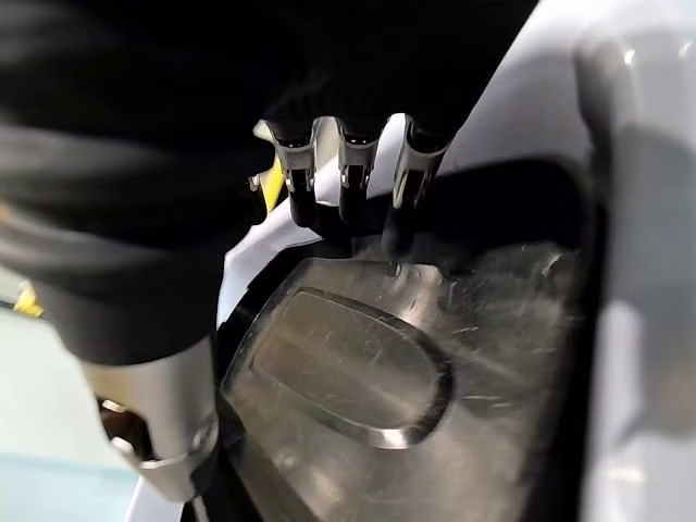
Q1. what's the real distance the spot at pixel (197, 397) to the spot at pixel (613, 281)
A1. I get 11.9 cm.

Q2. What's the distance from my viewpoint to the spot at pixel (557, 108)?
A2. It's roughly 13.6 cm from the lens.

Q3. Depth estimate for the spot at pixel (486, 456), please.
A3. Roughly 14.7 cm from the viewpoint.

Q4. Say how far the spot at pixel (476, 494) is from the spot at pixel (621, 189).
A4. approx 12.9 cm

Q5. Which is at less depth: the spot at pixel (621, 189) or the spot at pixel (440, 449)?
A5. The spot at pixel (621, 189) is closest.

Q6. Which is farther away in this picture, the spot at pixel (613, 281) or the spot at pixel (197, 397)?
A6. Probably the spot at pixel (613, 281).

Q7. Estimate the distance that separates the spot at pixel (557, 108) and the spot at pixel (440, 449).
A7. My estimate is 15.4 cm.

